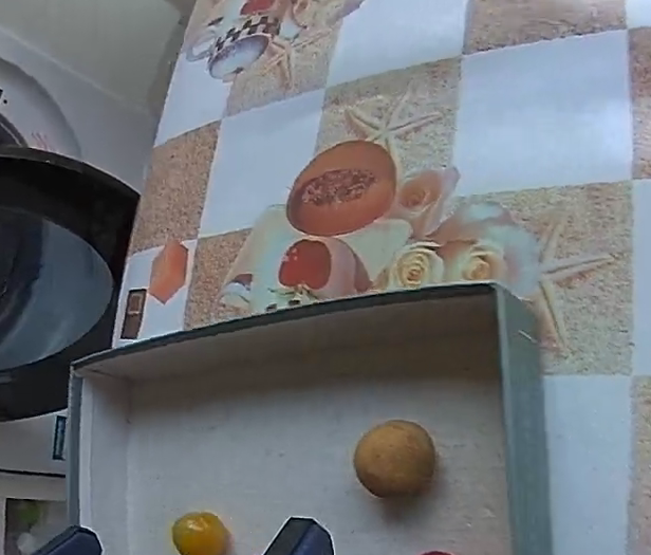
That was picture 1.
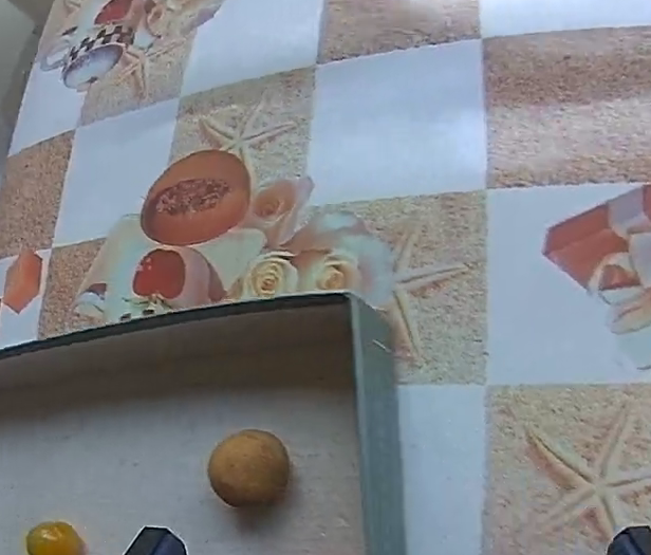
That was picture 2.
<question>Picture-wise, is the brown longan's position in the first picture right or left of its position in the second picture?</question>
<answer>right</answer>
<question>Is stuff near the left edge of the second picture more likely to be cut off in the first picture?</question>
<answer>no</answer>
